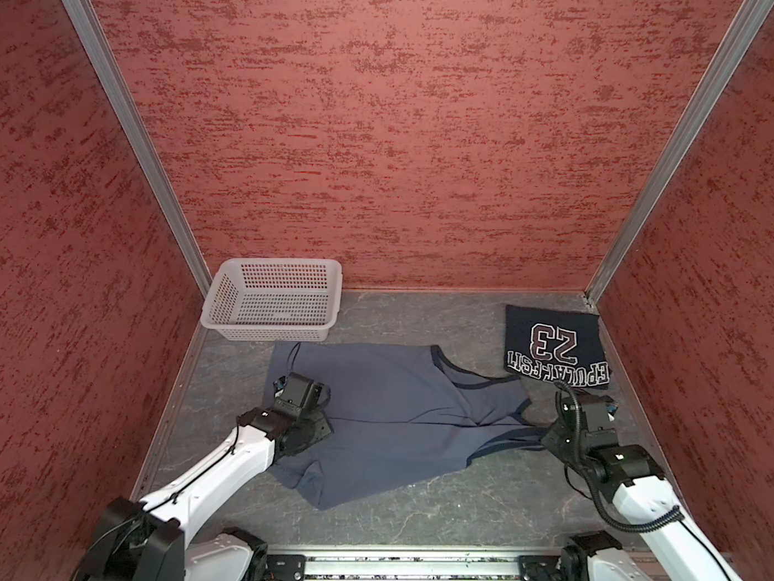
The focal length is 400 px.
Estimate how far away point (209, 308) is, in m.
1.071
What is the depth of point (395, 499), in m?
0.849
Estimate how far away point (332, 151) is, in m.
0.925
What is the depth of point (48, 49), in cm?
67.7
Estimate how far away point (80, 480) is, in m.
0.740
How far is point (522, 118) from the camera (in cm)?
87.3
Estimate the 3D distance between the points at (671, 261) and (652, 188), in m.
0.190
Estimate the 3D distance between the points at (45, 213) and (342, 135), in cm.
57.6
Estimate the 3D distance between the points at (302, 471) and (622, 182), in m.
1.027
